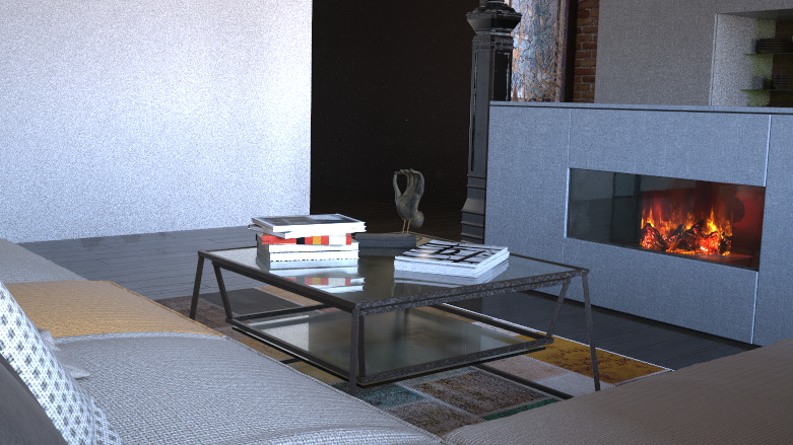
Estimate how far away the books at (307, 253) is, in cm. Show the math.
Edge pixels: (261, 253), (358, 251)
True size ≈ 27.4 cm
Apparent size = √((358 − 261)² + (253 − 251)²) = 97 px
Focal length ≈ 900 px
Depth = focal length × true size ÷ apparent size = 900 × 27.4 ÷ 97 = 254.2 cm
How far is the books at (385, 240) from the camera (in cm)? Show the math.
Edge pixels: (354, 238), (417, 240)
True size ≈ 19.0 cm
Apparent size = √((417 − 354)² + (240 − 238)²) = 63 px
Depth = focal length × true size ÷ apparent size = 900 × 19.0 ÷ 63 = 271.4 cm
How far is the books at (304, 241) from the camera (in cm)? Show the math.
Edge pixels: (256, 239), (351, 239)
True size ≈ 26.4 cm
Apparent size = 351 − 256 = 95 px
Depth = focal length × true size ÷ apparent size = 900 × 26.4 ÷ 95 = 250.1 cm
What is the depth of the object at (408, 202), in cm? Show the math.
Edge pixels: (403, 169), (403, 235)
True size ≈ 20.6 cm
Apparent size = 235 − 169 = 66 px
Depth = focal length × true size ÷ apparent size = 900 × 20.6 ÷ 66 = 280.9 cm
